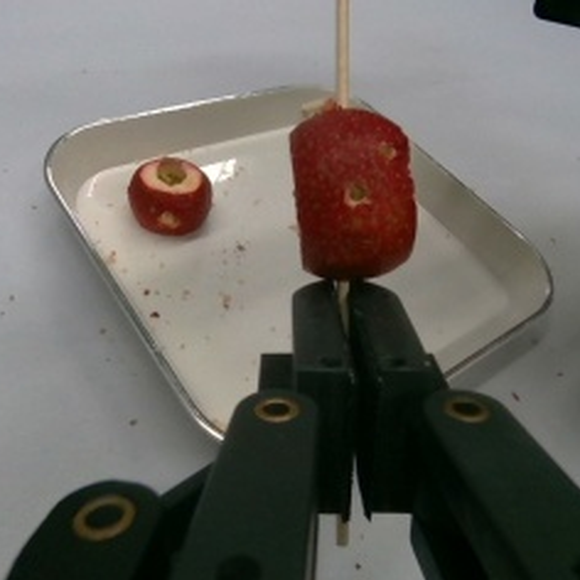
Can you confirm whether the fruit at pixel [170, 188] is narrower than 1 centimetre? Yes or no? No
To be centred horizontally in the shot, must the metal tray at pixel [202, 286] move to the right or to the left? Right
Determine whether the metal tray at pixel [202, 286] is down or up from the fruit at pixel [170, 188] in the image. Down
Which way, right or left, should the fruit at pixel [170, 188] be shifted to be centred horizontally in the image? Right
